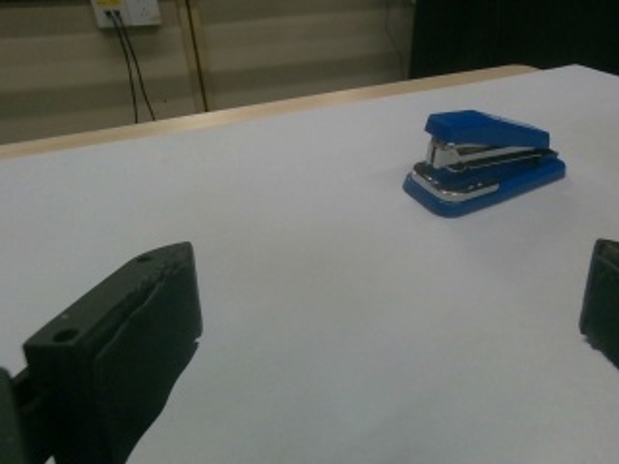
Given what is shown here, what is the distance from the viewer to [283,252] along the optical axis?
0.841ft

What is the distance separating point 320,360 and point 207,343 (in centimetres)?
5.4

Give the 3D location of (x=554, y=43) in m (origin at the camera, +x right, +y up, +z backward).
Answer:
(0.619, 0.478, -1.001)

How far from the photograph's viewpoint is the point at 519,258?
0.801 ft

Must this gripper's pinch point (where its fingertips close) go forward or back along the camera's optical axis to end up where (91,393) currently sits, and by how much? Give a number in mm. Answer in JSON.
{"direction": "back", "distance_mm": 49}

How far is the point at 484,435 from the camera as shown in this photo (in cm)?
15.9

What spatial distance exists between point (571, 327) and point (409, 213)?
123 millimetres

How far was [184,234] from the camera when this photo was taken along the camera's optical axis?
274mm

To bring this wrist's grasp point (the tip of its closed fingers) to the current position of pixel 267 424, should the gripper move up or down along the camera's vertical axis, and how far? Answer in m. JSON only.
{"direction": "down", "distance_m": 0.070}

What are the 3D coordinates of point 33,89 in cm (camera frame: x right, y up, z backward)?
(-76.2, 39.6, -122.7)

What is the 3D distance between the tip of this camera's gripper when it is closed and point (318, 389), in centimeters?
9.3

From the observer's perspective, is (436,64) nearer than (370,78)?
Yes

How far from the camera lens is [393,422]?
166mm

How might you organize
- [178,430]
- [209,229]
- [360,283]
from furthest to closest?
[209,229] → [360,283] → [178,430]

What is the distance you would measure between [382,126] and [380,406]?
30.3 centimetres

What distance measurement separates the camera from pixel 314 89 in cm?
167.6

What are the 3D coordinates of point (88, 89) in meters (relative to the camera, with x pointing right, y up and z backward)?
(-0.649, 0.420, -1.288)

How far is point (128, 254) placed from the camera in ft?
0.852

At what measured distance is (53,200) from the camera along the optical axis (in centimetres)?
31.3

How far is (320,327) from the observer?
0.207 meters

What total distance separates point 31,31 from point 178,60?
38.4 centimetres

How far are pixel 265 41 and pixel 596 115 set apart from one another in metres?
1.282

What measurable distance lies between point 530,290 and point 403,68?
70.39 inches

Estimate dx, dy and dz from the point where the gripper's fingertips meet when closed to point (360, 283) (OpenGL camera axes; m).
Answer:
(0.008, -0.022, -0.121)

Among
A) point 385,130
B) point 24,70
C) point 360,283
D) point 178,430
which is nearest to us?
point 178,430

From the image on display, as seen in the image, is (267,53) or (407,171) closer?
(407,171)
